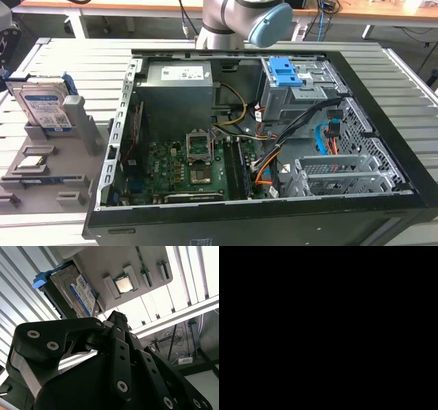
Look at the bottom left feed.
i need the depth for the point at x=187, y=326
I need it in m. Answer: 1.308 metres.
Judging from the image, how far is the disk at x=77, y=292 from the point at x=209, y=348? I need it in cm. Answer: 170.4 centimetres.
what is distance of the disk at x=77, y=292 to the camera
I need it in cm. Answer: 21.3 centimetres.
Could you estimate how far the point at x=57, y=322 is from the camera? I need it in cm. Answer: 9.0 centimetres.
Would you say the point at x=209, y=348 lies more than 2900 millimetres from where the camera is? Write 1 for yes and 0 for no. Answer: 0
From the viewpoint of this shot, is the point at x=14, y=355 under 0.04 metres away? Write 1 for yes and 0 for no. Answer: 0
